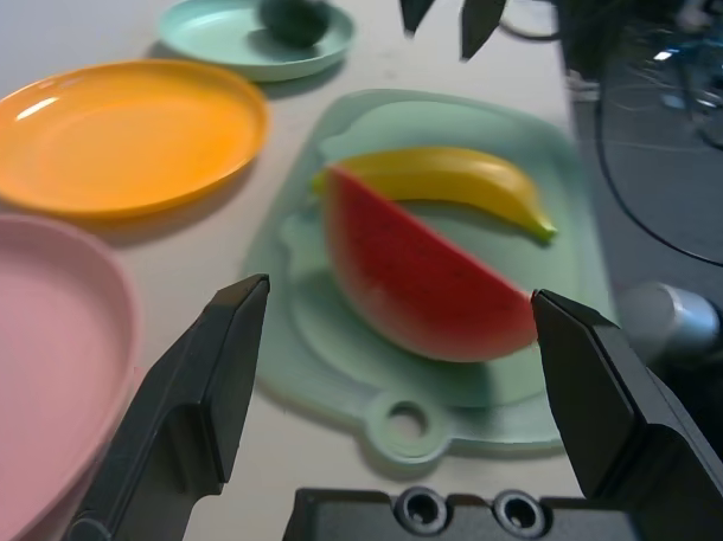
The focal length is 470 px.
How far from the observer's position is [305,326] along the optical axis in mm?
260

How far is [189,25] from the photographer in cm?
49.5

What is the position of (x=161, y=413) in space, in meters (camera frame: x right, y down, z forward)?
(-0.033, 0.024, 0.076)

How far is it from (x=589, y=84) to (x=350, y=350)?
2.574 metres

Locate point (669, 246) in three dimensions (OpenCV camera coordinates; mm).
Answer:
(1040, -80, 1567)

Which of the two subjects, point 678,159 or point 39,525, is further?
point 678,159

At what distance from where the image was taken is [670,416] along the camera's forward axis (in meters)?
0.077

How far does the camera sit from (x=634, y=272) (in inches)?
58.45

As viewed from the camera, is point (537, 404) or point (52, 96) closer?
point (537, 404)

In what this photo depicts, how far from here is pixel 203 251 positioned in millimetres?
294

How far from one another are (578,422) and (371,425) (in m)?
0.135

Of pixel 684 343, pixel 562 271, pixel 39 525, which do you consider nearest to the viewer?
pixel 39 525

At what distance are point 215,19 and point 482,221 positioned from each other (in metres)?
0.395

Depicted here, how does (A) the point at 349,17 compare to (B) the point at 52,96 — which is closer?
(B) the point at 52,96

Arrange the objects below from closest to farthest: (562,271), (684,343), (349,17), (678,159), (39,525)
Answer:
(39,525), (562,271), (684,343), (349,17), (678,159)

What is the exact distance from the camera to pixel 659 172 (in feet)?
6.122

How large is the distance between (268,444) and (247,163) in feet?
0.647

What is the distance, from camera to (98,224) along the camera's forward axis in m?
0.302

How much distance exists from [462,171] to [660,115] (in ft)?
7.814

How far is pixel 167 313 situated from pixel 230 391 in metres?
0.186

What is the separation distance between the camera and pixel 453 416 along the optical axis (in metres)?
0.227

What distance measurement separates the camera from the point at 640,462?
8.0 centimetres

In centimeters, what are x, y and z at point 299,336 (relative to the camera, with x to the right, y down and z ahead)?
(-3.4, 3.6, 25.5)
